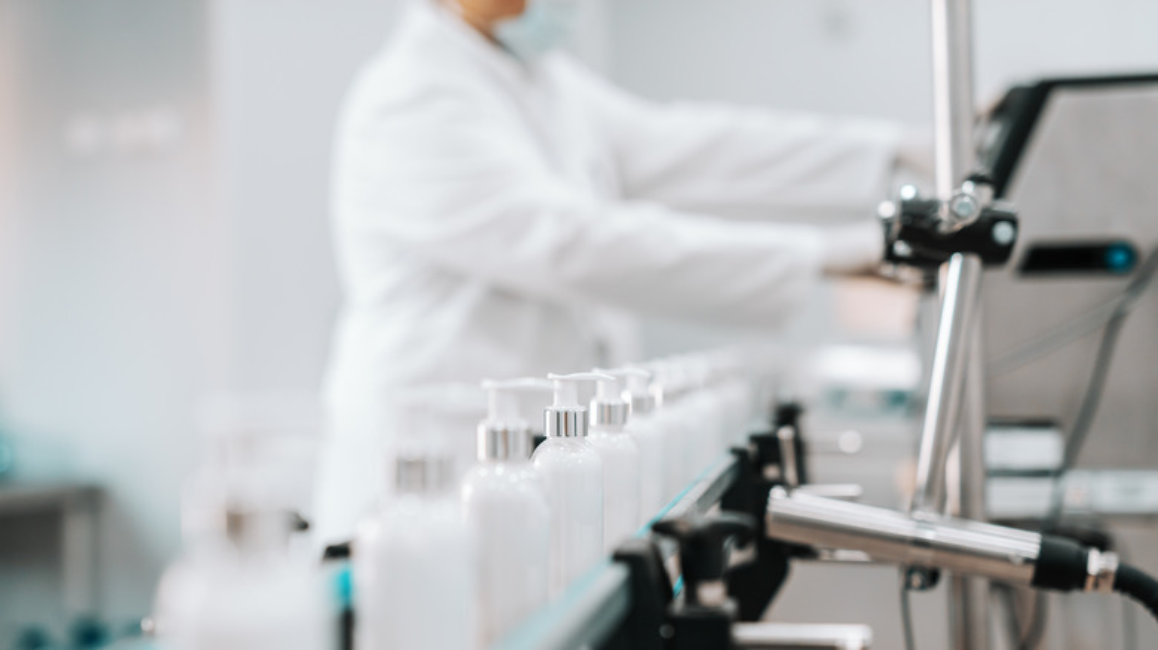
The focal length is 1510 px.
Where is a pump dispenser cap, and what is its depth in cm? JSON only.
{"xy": [508, 420], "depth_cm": 112.8}
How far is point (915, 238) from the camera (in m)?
1.64
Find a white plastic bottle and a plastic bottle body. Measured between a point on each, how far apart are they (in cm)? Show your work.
White plastic bottle: at (570, 483), depth ≈ 120.0 cm
Plastic bottle body: at (508, 543), depth ≈ 109.6 cm
Offset in the image plane ≈ 5.6 cm
Depth offset = 120.0 − 109.6 = 10.4 cm
Straight-line distance = √(offset in the image plane² + depth offset²) = √(5.6² + 10.4²) = 11.8 cm
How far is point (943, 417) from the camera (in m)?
1.63
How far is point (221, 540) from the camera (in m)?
0.91
